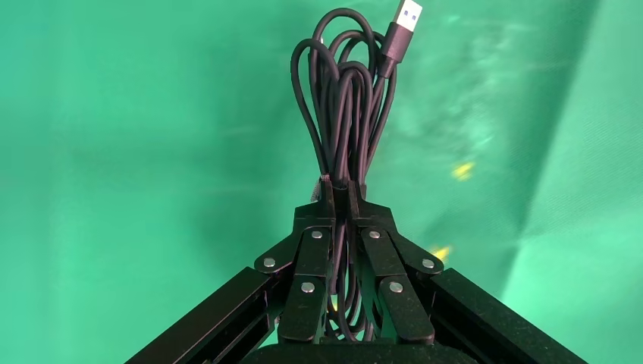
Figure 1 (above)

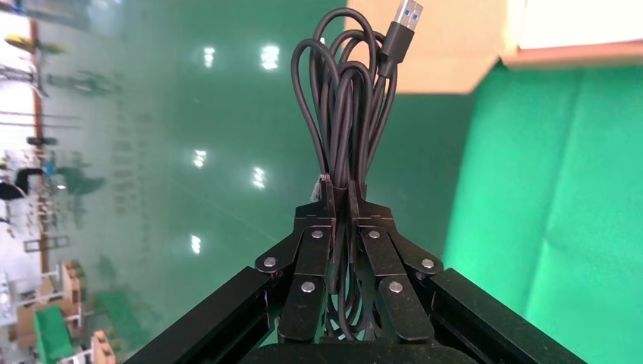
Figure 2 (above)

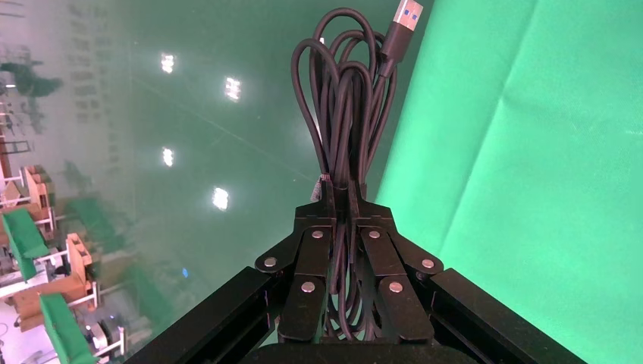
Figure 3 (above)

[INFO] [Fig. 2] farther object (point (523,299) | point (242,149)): point (242,149)
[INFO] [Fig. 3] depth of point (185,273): 107.5 cm
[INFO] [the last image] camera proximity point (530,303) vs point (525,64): point (525,64)
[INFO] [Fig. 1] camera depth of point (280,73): 20.5 cm
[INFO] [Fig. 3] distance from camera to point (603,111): 32.9 cm
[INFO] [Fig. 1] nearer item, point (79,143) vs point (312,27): point (312,27)
